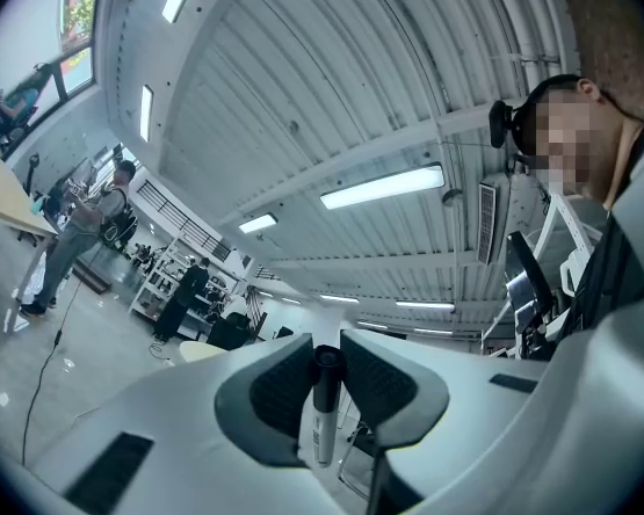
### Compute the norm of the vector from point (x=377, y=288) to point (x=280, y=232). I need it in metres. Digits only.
2.74

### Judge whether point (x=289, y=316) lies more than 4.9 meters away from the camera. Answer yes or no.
yes

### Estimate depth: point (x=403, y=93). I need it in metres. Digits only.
0.96

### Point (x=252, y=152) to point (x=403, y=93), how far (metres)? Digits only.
1.88

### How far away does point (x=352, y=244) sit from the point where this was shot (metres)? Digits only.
3.07

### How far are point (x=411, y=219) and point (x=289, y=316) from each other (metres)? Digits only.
6.21

